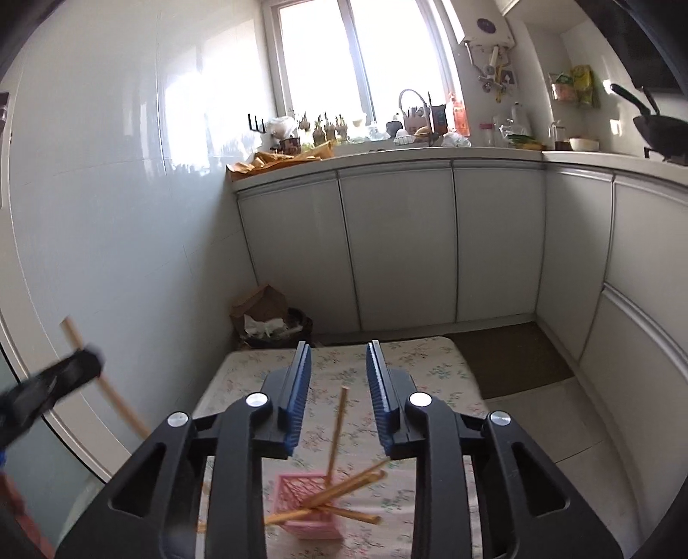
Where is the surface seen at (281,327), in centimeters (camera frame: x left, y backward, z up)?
(17.2, -77.2, -12.8)

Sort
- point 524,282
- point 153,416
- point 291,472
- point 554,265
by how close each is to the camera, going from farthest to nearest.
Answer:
point 524,282, point 554,265, point 153,416, point 291,472

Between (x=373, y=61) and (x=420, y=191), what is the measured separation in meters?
1.04

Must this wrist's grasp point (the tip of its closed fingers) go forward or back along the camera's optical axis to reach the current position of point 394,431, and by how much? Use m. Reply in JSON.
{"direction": "back", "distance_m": 0.058}

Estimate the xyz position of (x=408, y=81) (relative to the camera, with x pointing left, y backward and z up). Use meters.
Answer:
(-0.397, -1.156, 1.166)

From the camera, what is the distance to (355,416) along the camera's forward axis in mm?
440

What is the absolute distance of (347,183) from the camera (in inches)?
33.28

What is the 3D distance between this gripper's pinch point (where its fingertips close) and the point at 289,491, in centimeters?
26.0

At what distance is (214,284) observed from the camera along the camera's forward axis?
2.518 ft

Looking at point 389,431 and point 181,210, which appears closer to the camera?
point 389,431

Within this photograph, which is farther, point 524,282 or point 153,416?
point 524,282

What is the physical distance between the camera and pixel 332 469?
0.25m

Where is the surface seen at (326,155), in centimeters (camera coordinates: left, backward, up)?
(5.3, -102.1, 54.3)

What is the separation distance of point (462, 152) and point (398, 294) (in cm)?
57.0

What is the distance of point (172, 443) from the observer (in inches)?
2.15

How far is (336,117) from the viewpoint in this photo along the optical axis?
1.26m

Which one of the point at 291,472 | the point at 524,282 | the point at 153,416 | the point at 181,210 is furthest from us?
the point at 524,282

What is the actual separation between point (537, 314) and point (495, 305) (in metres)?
0.23

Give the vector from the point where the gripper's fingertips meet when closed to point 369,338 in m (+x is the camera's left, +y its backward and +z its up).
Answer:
(-0.122, -0.942, -0.184)

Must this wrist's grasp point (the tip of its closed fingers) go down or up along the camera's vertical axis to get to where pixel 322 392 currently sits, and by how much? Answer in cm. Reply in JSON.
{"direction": "down", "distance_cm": 18.2}

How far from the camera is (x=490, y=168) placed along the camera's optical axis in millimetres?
746

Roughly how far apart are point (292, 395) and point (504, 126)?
1339 millimetres

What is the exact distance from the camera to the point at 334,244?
0.94m

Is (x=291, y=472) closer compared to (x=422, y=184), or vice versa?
(x=291, y=472)

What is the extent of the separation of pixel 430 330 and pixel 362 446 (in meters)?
0.75

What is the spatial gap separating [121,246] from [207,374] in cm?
43.5

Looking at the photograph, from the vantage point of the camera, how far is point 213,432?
66 millimetres
